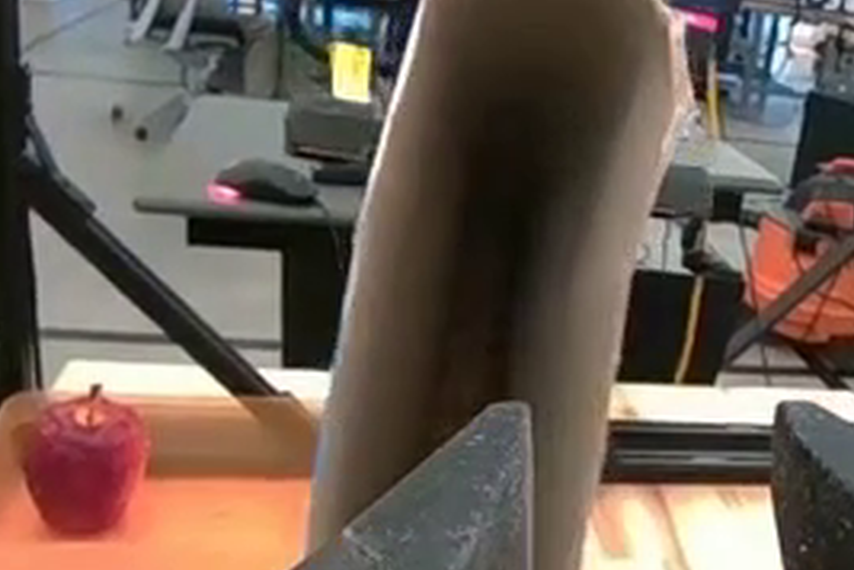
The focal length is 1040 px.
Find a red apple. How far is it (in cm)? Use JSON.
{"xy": [84, 459], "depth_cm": 66.2}
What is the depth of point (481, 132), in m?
0.187
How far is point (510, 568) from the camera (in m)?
0.085
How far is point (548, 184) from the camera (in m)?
0.186
